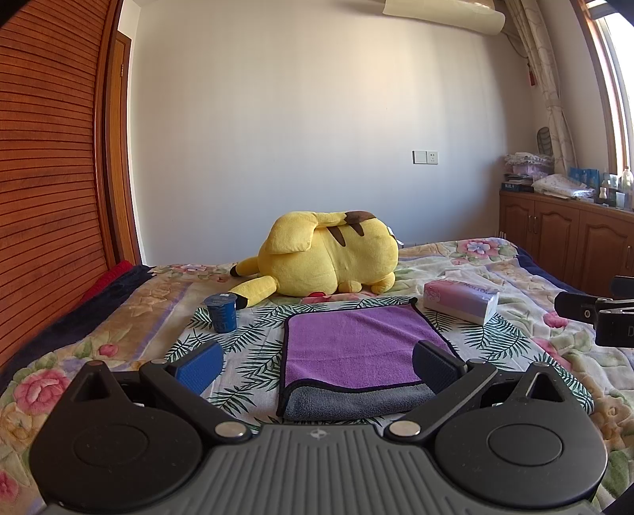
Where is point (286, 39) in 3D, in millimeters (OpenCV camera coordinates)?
(-210, -1465, 1394)

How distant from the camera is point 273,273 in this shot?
2.440ft

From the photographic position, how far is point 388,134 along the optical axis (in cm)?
161.9

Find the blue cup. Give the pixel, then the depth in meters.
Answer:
(222, 313), 0.550 meters

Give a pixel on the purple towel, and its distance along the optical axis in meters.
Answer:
[357,349], 0.484 meters

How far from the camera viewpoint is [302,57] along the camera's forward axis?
4.733 ft

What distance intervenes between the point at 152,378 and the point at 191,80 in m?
2.01

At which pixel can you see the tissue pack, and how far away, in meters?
(462, 297), 0.547 meters

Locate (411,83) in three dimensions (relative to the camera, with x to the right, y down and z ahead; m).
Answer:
(0.577, -1.207, 1.511)

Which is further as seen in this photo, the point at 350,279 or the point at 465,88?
the point at 465,88

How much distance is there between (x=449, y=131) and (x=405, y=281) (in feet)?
4.44

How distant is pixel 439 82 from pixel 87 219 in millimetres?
2009

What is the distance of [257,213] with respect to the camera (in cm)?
174.2

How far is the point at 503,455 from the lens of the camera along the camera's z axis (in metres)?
0.04

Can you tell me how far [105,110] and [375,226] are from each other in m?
0.95

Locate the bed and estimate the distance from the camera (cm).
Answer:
[495,258], 95.7 cm

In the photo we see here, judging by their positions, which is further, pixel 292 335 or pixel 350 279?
pixel 350 279

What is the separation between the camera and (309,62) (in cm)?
145.7

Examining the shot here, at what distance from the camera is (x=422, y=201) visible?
5.741 feet

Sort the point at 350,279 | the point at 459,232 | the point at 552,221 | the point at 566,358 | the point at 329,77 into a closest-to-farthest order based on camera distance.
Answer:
the point at 566,358, the point at 350,279, the point at 552,221, the point at 329,77, the point at 459,232

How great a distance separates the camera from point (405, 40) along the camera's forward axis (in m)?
1.41

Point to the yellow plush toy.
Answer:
(329, 254)
